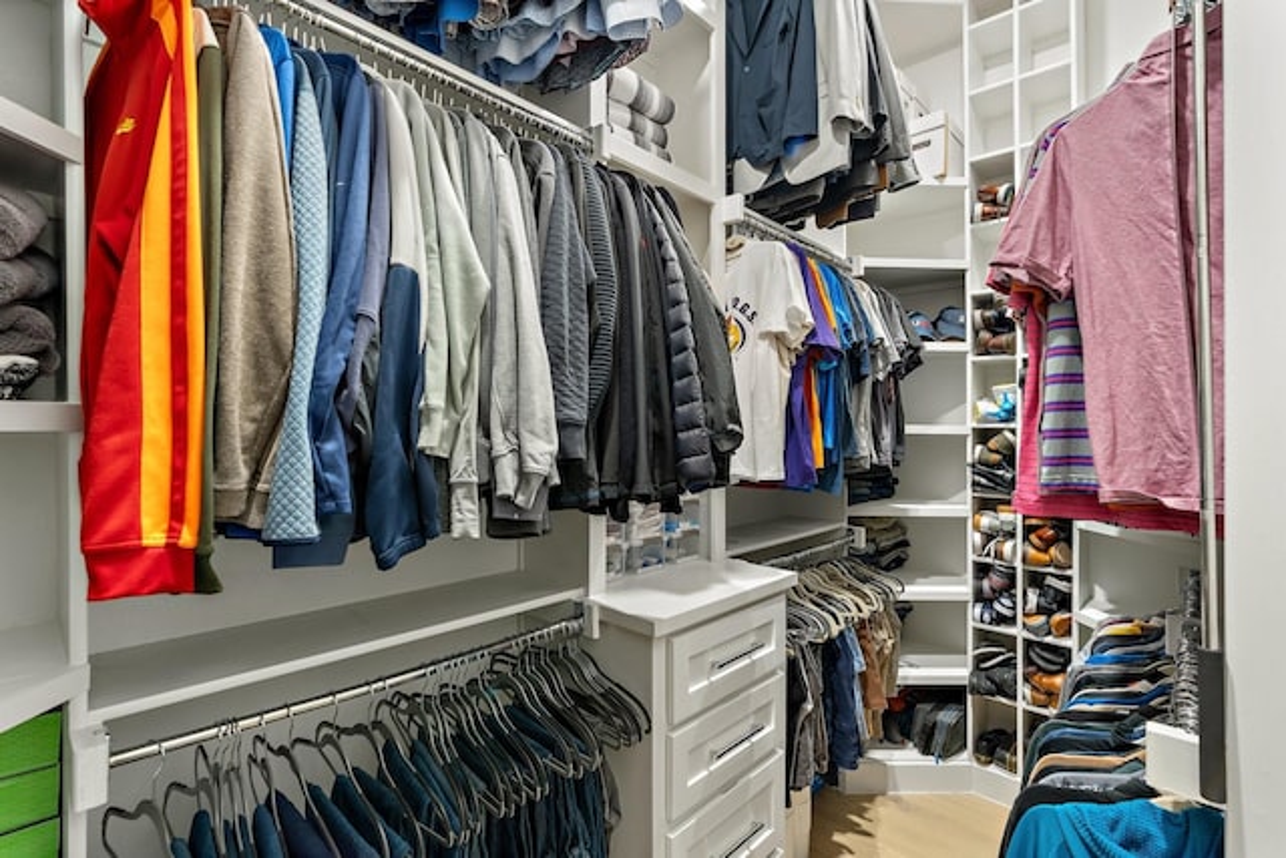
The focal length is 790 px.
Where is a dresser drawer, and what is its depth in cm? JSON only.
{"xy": [724, 746], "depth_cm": 171.1}
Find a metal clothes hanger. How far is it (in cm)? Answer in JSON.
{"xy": [404, 750], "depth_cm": 146.7}
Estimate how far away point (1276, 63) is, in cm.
78.9
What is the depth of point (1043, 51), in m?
2.743
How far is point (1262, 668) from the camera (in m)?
0.798
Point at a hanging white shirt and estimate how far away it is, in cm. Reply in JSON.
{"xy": [764, 348], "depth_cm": 195.2}
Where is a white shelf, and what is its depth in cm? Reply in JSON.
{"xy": [306, 641], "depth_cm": 127.6}
